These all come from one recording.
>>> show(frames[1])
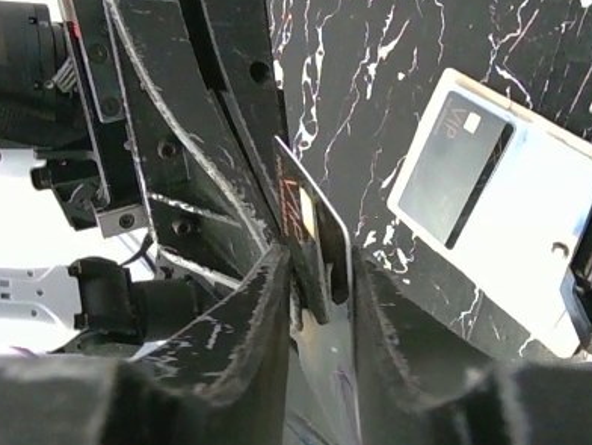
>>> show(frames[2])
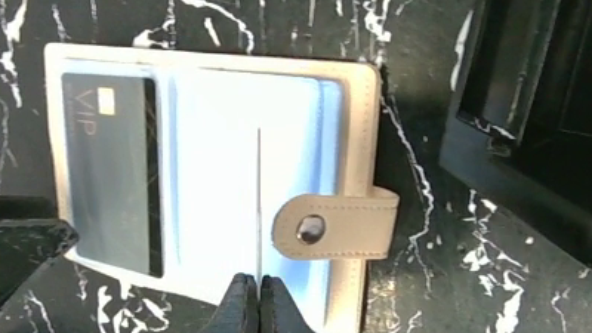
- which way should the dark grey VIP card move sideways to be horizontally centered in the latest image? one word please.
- Right
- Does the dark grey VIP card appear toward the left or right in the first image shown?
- Right
